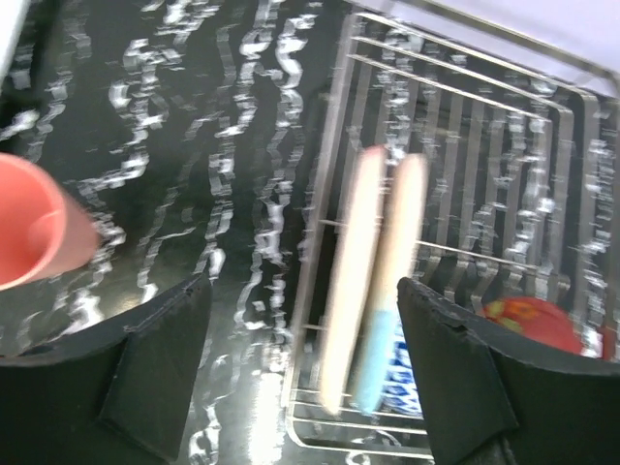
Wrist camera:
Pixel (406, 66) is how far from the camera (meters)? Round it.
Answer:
0.46 m, roughly.
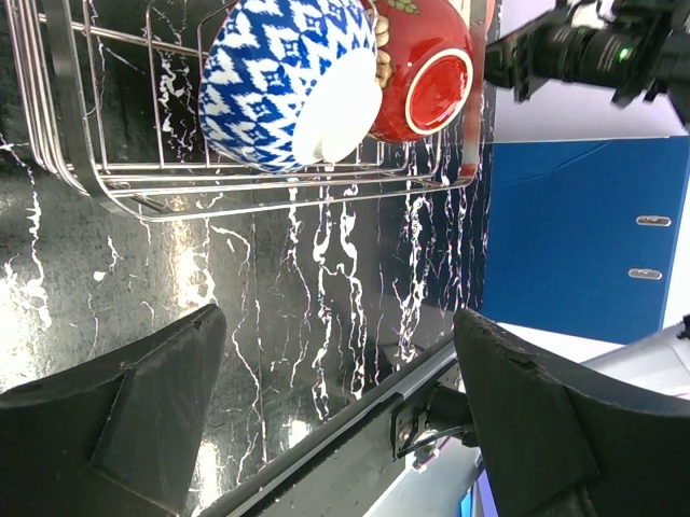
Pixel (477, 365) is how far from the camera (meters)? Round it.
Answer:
0.13 m, roughly.
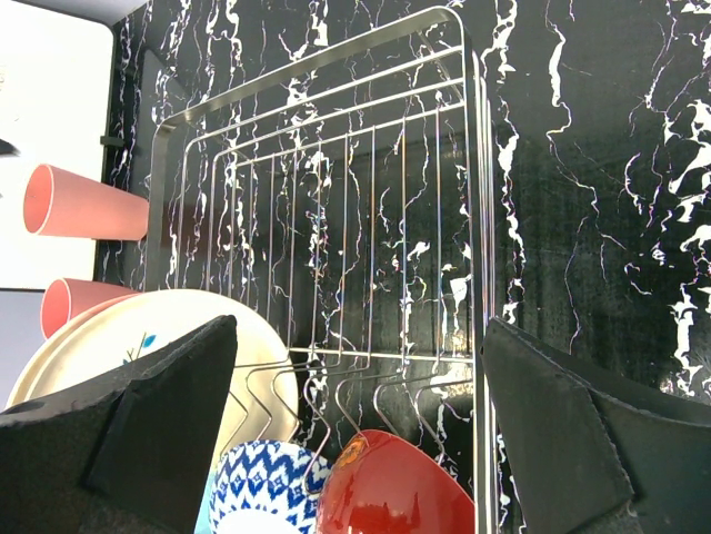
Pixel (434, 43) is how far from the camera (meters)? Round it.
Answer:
0.38 m, roughly.
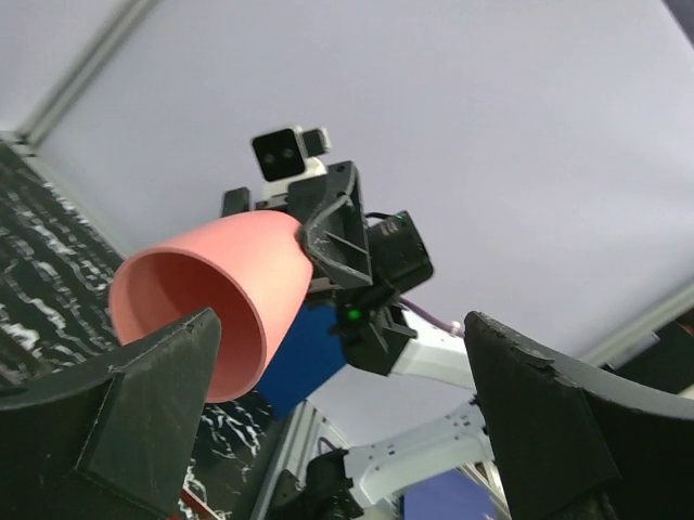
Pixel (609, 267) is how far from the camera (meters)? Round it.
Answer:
0.79 m, roughly.
